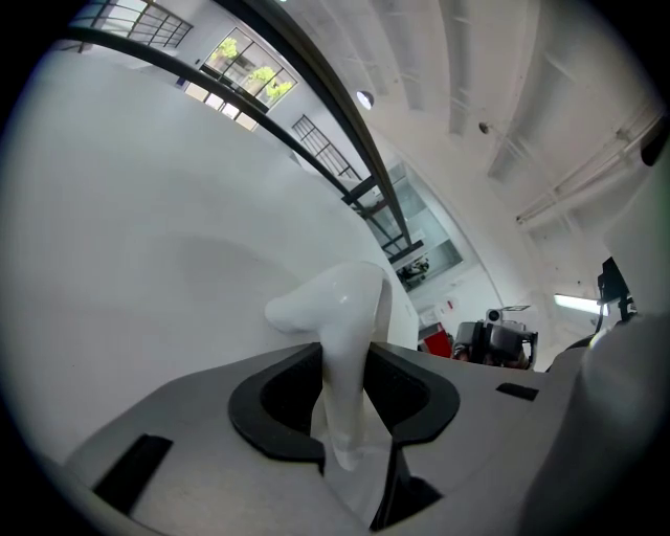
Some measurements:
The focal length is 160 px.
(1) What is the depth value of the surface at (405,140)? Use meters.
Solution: about 3.788 m
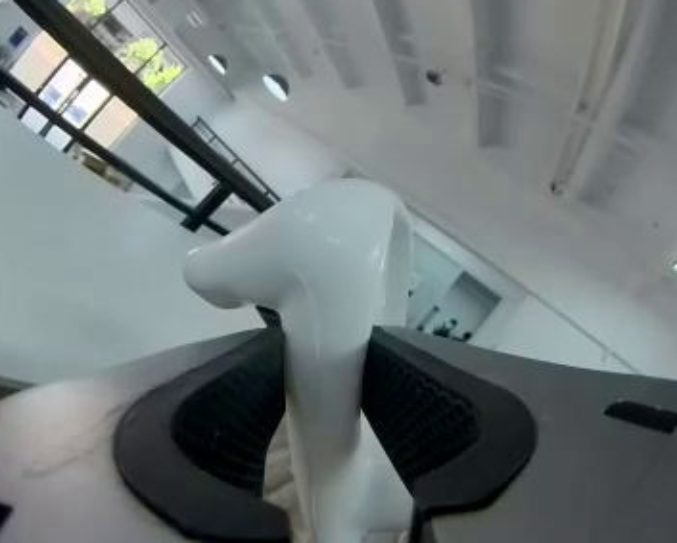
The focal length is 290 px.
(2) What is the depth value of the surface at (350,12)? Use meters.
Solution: about 3.518 m
